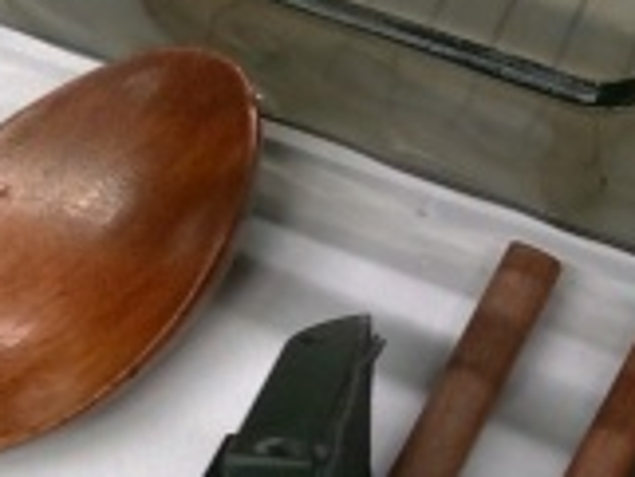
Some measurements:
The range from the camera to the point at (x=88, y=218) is 0.112 meters.
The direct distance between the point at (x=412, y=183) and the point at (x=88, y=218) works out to 0.044 meters.
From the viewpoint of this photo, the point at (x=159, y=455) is 0.111 meters away.
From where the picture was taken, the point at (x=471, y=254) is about 0.119 meters away.
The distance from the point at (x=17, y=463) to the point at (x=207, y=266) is 0.035 meters.
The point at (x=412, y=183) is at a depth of 0.126 meters.
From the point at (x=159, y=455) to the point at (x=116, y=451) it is 0.006 meters.
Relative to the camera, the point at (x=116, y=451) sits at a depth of 0.112 meters.
